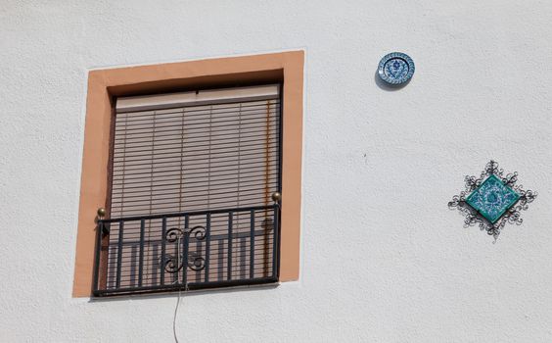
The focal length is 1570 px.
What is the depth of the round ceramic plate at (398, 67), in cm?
1137.5
